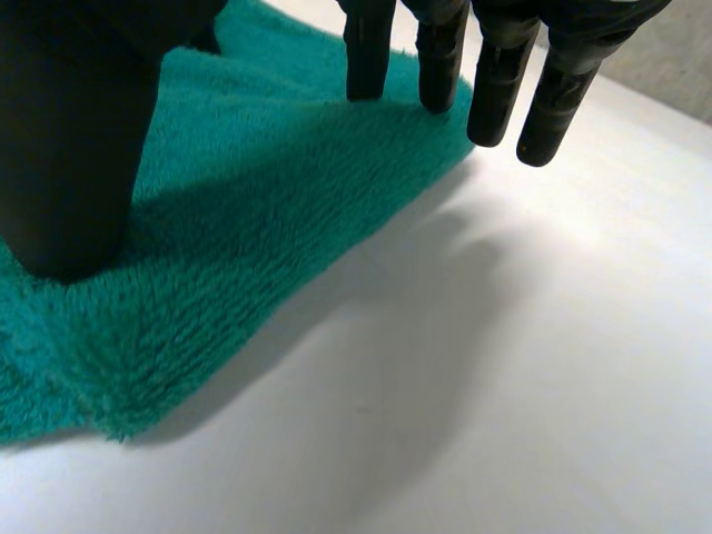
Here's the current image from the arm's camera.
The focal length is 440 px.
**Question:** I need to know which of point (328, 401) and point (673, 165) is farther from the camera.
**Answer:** point (673, 165)

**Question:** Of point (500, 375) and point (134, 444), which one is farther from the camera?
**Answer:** point (500, 375)

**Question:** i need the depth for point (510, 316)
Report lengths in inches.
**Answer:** 7.6

